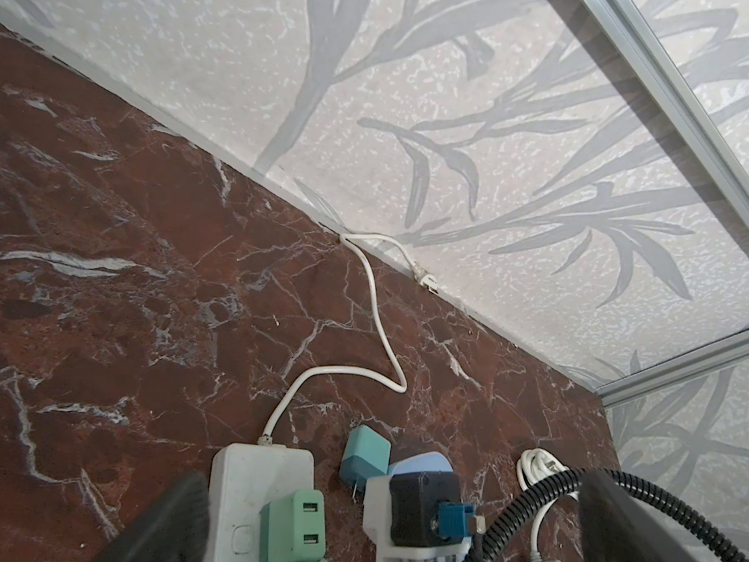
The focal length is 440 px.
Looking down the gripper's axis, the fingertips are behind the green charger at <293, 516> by 128 mm.
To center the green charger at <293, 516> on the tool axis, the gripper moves 65 mm left and 197 mm down.
